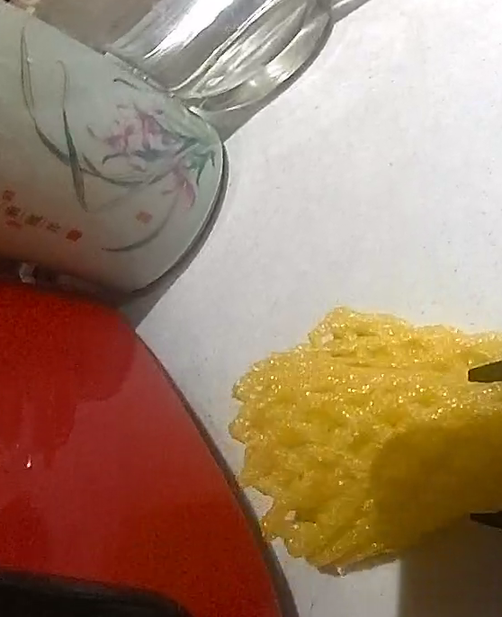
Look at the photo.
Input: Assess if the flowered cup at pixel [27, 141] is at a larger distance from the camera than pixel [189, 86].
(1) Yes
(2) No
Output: (2) No
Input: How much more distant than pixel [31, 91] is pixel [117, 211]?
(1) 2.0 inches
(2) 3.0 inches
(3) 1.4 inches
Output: (3) 1.4 inches
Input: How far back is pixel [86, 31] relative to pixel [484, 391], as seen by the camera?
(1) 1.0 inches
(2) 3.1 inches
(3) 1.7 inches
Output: (2) 3.1 inches
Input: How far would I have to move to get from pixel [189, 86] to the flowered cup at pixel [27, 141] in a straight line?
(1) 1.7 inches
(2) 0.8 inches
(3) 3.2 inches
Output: (3) 3.2 inches
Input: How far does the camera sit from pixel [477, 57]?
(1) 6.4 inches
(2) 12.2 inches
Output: (1) 6.4 inches
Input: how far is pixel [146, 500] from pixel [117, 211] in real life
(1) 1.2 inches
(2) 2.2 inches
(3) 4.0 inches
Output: (3) 4.0 inches
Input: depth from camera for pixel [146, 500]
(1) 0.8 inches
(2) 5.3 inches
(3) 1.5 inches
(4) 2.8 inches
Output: (2) 5.3 inches
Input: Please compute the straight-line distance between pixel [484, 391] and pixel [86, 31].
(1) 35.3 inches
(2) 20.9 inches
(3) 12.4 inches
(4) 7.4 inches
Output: (4) 7.4 inches
